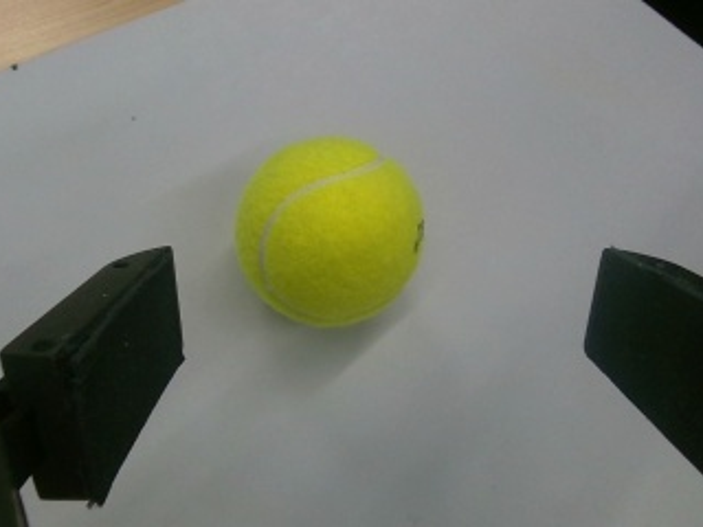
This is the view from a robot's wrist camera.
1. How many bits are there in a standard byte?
Eight bits
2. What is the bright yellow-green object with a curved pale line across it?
It is a tennis ball.
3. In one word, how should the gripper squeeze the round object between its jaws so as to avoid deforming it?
Gently
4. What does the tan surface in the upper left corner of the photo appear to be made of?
Wood
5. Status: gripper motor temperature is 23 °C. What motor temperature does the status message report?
23 °C
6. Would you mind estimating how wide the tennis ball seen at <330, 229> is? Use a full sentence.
The width across the tennis ball seen at <330, 229> works out to 6.0cm.
